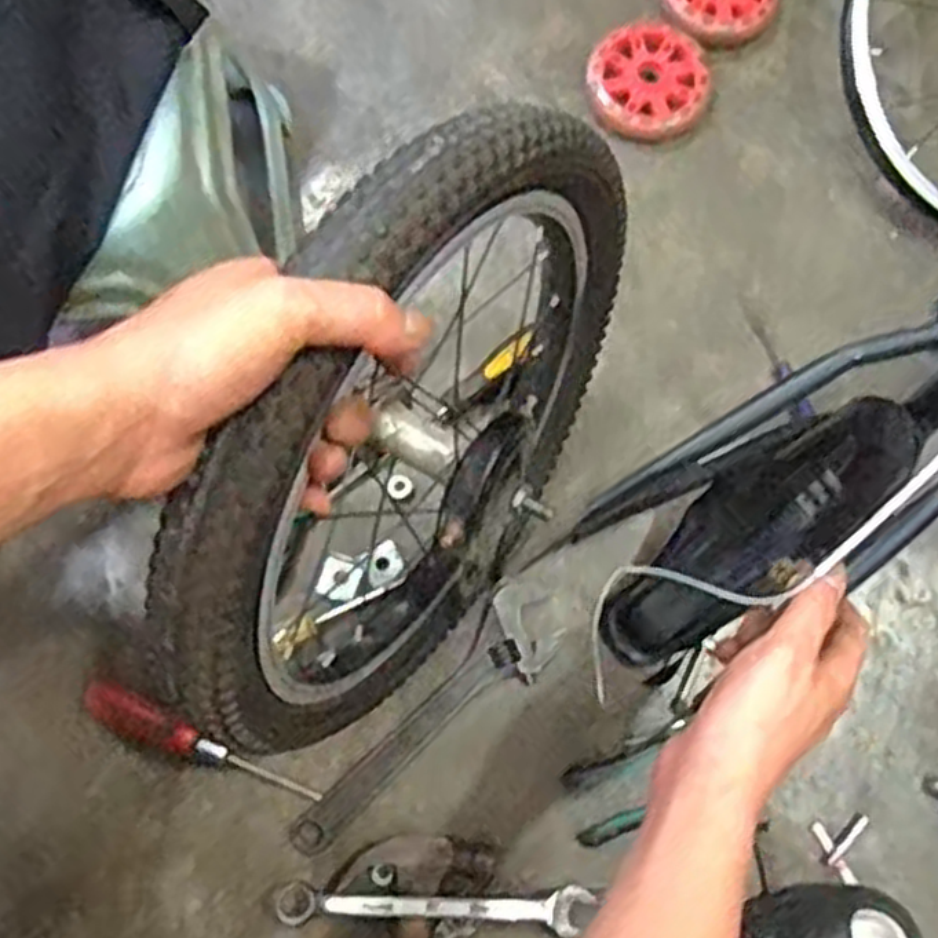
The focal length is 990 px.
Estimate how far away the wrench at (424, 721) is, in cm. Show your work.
Edges: (547, 600), (318, 855)
True size across the view ~ 24.9 cm
Size in pixels = sqrt((547 - 318)**2 + (855 - 600)**2) = 343 px
Depth = focal length * true size / size in pixels = 990 * 24.9 / 343 = 71.9 cm
